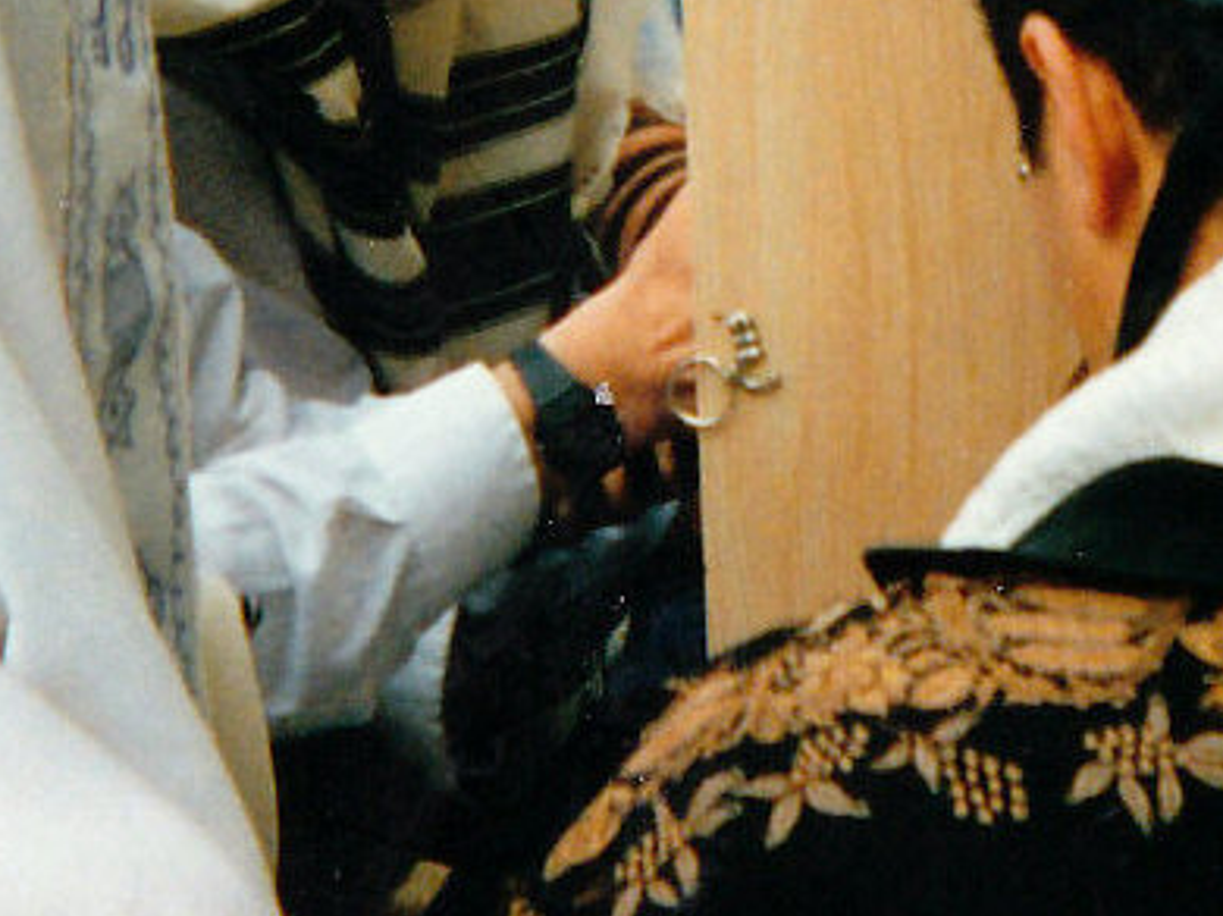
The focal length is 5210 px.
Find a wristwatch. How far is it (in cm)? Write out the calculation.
Location: (569, 431)
Edge pixels: (540, 346), (584, 494)
Apparent size = √((584 − 540)² + (494 − 346)²) = 154 px
Real size ≈ 5.8 cm
Distance from the camera = focal length × real size ÷ apparent size = 5210 × 5.8 ÷ 154 = 196.2 cm
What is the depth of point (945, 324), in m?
1.631
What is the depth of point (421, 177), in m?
2.115
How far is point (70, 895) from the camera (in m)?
1.449
